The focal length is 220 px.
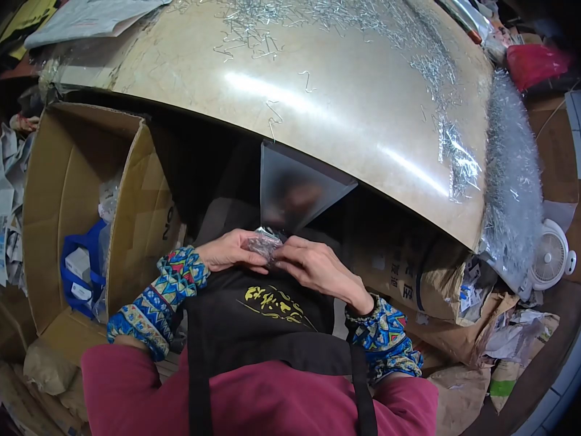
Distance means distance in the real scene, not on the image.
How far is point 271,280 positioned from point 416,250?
0.512 metres

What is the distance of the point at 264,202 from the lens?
36.5cm

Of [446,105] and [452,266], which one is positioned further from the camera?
[452,266]

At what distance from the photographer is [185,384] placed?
0.157 m

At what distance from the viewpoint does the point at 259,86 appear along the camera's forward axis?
262mm

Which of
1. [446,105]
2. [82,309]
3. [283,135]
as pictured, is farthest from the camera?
[82,309]

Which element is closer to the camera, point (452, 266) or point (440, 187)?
point (440, 187)

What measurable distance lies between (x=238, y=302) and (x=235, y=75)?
1.152 ft

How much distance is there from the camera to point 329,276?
31.5cm

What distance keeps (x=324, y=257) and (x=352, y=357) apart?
0.156 m

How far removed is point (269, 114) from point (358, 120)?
0.421ft

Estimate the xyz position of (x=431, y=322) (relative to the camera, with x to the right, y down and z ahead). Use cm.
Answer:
(61.0, 43.3, 73.9)

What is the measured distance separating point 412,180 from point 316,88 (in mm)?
206

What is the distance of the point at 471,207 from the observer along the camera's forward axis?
1.206ft

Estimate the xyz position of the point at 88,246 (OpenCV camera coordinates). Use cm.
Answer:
(-52.0, 7.0, 39.9)

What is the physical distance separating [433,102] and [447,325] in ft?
2.703

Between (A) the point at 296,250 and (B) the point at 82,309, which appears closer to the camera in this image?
(A) the point at 296,250

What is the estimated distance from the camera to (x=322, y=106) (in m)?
0.282

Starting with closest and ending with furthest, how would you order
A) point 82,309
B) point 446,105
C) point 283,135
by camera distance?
point 283,135 → point 446,105 → point 82,309

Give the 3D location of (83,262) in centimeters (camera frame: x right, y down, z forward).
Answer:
(-60.0, 12.6, 43.2)

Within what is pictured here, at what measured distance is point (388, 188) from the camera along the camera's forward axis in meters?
0.317

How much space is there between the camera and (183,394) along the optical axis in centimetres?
14.3

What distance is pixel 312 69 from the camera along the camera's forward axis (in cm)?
27.2
